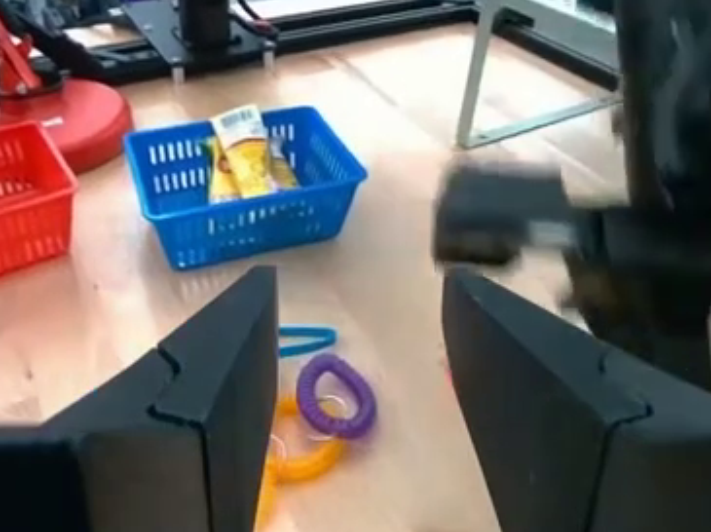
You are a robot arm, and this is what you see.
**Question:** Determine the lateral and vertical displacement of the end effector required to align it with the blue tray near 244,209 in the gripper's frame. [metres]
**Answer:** 0.053 to the left, 0.104 down

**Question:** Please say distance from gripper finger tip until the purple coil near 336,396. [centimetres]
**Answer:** 25.9

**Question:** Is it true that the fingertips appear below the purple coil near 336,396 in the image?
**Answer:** no

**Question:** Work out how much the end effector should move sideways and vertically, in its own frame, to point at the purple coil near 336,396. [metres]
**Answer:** 0.004 to the right, 0.175 down

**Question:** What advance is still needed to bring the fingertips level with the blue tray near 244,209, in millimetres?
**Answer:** 287

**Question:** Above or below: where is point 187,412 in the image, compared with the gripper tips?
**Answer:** below

